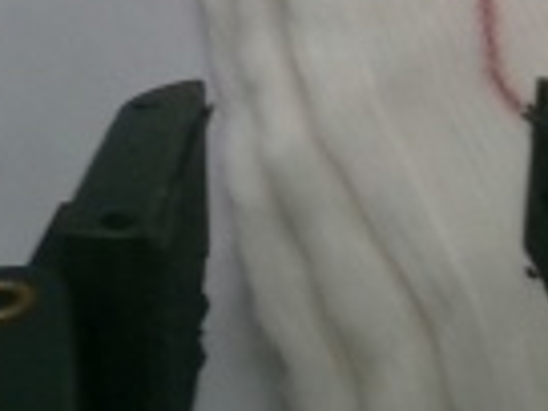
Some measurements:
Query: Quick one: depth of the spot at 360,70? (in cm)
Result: 15.4cm
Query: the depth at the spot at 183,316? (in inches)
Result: 3.3in
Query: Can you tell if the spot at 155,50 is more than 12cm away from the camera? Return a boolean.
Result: True
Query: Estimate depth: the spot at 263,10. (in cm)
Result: 15.7cm
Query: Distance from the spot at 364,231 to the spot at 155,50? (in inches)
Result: 1.9in
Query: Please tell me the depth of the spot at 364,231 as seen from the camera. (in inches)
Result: 5.6in
